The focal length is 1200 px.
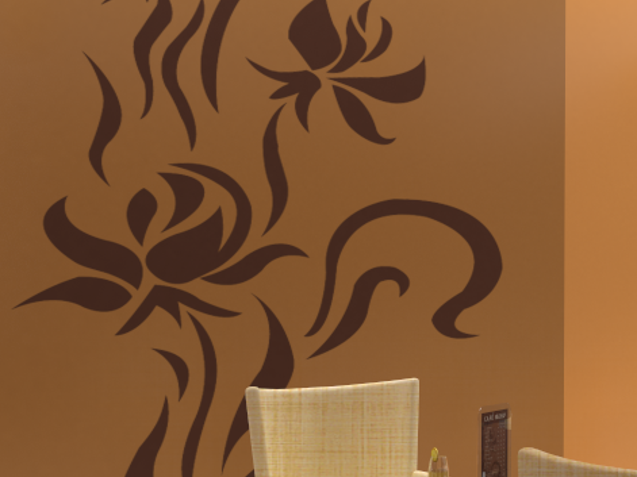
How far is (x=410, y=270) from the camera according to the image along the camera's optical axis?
512 cm

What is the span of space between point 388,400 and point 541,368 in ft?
3.68

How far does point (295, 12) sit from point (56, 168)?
1.16m

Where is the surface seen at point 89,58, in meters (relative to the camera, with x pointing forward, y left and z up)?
(4.66, 0.86, 0.68)

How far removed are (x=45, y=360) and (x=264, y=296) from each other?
88 centimetres

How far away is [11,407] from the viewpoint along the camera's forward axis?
452 cm

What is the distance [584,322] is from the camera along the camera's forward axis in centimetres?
542

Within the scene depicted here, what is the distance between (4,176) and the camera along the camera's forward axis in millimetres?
4536

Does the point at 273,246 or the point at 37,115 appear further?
the point at 273,246

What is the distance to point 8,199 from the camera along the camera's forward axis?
4539mm

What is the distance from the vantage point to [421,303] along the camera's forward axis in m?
5.13

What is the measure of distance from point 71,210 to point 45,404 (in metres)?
0.73

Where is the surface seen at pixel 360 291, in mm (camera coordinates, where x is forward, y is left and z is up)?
(5027, -177, -221)

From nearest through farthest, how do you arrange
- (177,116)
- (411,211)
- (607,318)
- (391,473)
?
(391,473), (177,116), (411,211), (607,318)

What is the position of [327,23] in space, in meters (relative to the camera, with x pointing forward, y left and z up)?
(5.02, -0.04, 0.89)

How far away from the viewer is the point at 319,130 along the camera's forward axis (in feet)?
16.4

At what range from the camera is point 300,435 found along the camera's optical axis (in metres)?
4.40

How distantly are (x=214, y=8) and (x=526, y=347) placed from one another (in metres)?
1.99

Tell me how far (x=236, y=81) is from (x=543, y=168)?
1.46m

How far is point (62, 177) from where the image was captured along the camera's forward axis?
4.61 metres

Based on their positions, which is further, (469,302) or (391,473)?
(469,302)

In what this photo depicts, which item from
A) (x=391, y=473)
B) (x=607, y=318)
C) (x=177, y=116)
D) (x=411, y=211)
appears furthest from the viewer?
(x=607, y=318)
